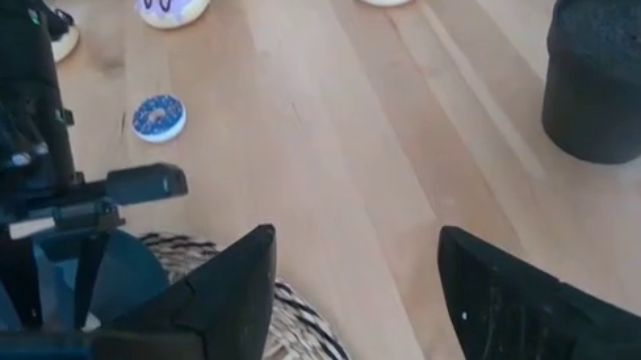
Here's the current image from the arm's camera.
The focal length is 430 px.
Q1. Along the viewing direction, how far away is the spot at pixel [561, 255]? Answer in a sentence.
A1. The camera depth at the spot at pixel [561, 255] is 29.2 cm.

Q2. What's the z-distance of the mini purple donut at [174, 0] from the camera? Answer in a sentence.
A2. The depth of the mini purple donut at [174, 0] is 48.3 cm.

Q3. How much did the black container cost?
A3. Can't tell from the photo.

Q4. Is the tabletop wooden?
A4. Yes, it looks like wood.

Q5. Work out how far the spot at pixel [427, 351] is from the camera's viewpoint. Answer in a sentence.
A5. The spot at pixel [427, 351] sits 26.9 cm from the camera.

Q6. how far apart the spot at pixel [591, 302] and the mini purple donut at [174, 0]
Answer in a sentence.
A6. The spot at pixel [591, 302] and the mini purple donut at [174, 0] sit about 51.7 cm from each other.

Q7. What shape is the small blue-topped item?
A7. It is round, like a little donut.

